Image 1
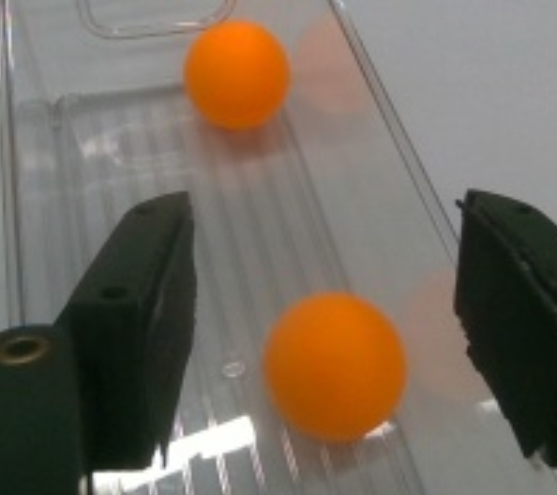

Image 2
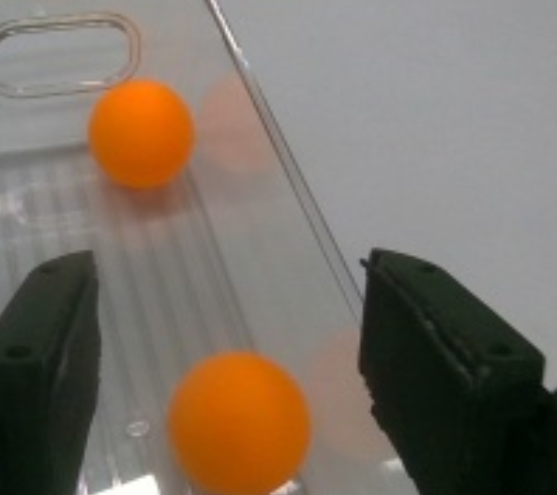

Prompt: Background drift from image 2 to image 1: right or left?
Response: right

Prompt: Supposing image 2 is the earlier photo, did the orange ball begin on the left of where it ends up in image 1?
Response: yes

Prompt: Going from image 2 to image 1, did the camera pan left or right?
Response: left

